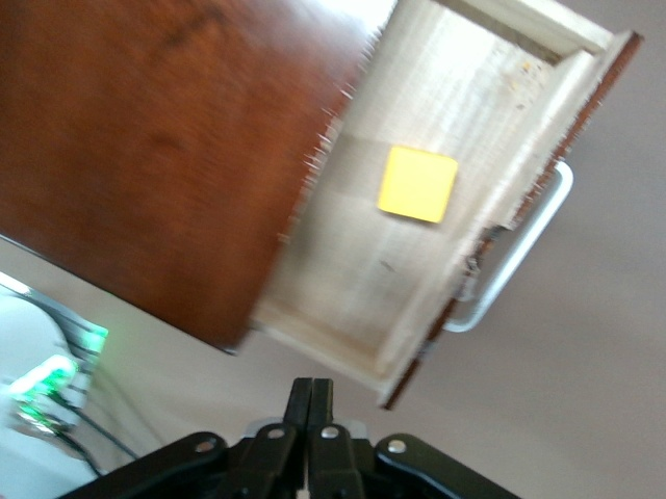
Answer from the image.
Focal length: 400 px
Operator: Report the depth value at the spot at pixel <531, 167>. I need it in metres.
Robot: The spot at pixel <531, 167> sits about 0.287 m away.
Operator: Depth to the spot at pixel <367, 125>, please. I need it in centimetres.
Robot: Roughly 34.2 cm from the viewpoint.
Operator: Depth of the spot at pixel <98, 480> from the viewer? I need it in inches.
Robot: Around 3.9 in.
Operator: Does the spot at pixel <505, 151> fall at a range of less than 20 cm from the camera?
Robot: No.
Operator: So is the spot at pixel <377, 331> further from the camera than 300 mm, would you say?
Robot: Yes.
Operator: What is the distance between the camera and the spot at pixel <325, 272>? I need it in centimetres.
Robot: About 38.7 cm.
